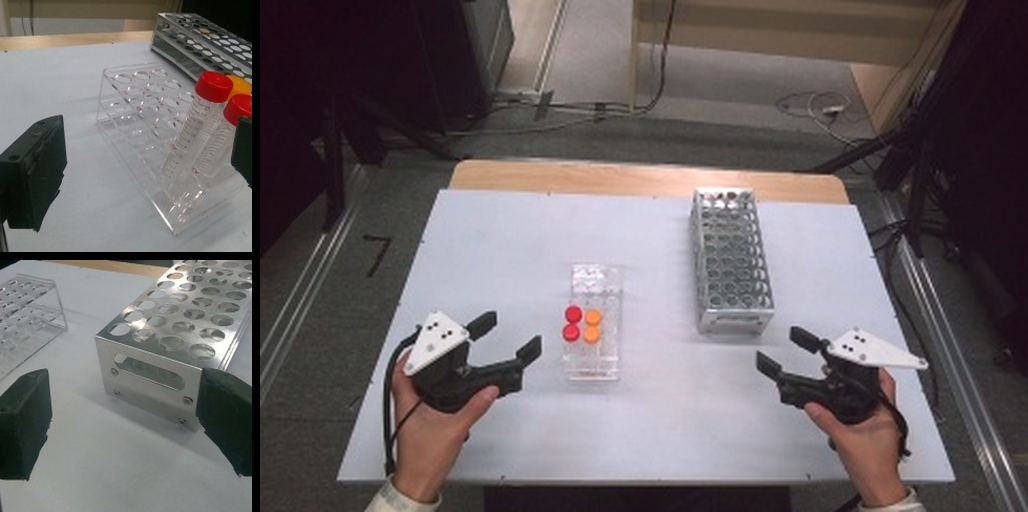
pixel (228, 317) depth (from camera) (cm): 20
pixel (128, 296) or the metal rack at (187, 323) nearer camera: metal rack at (187, 323)
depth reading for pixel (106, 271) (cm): 48
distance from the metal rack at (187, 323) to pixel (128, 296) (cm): 23
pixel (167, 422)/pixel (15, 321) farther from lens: pixel (15, 321)
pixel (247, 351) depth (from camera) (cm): 28
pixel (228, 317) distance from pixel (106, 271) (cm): 36
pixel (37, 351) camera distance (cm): 31
